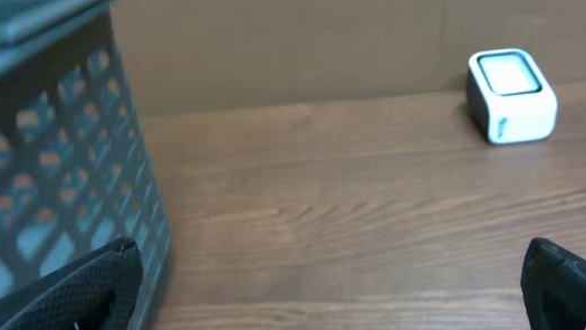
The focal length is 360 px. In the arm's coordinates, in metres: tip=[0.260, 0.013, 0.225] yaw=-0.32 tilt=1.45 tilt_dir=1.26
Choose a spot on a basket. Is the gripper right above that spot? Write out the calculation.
Basket: pixel (64, 195)
Going straight down, the gripper lands: below the picture
Offset right in the picture ≈ -0.150 m
Offset up in the picture ≈ 0.088 m
Picture right, in the arm's axes = (cos(yaw), sin(yaw)) = (cos(-0.32), sin(-0.32)) = (0.949, -0.315)
Picture up, in the arm's axes = (-sin(yaw), cos(yaw)) = (0.315, 0.949)
Move = offset right × picture right + offset up × picture up = -0.150 × (0.949, -0.315) + 0.088 × (0.315, 0.949) = (-0.115, 0.131) m
Goal = tip + move = (0.260, 0.013) + (-0.115, 0.131) = (0.145, 0.144) m
Distance to move = √((-0.115)² + 0.131²) = 0.174 m
Lined up (within 0.02 m)? 0.174 ≥ 0.02, so no
